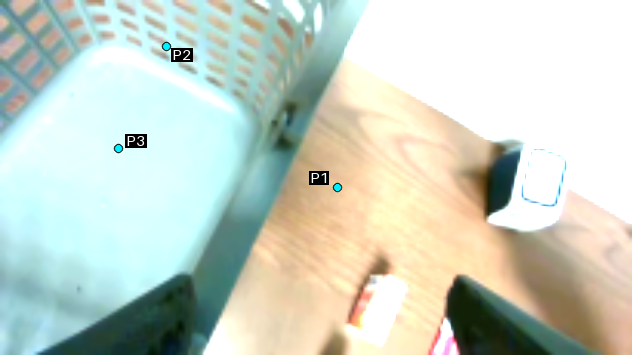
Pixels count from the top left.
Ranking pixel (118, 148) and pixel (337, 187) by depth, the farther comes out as pixel (337, 187).
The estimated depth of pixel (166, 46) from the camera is 0.333 m.
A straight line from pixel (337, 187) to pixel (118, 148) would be 0.275 m long.
